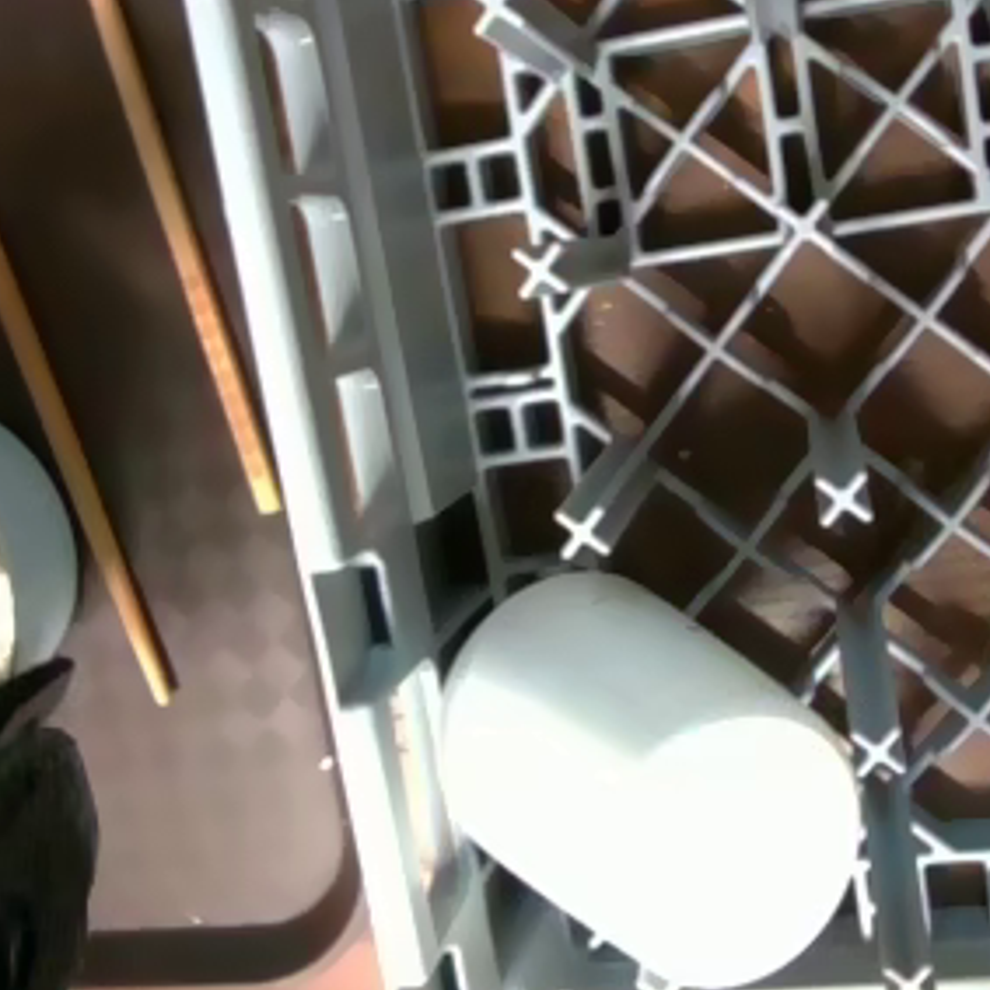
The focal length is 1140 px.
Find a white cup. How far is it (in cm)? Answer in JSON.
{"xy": [645, 781], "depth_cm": 21.4}
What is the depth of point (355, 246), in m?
0.261
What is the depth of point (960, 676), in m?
0.315
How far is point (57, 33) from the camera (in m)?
0.324
